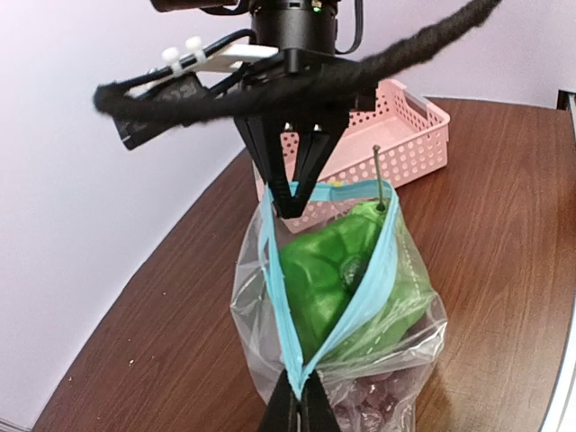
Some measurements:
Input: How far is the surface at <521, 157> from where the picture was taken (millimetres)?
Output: 370 millimetres.
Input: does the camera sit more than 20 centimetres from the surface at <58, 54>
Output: Yes.
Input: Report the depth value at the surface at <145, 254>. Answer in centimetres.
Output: 62.0 centimetres.
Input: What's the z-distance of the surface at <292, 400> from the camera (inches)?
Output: 2.9 inches.
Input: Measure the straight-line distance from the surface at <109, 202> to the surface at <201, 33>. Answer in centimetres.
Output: 44.2 centimetres.
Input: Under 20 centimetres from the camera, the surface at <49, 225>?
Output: No.
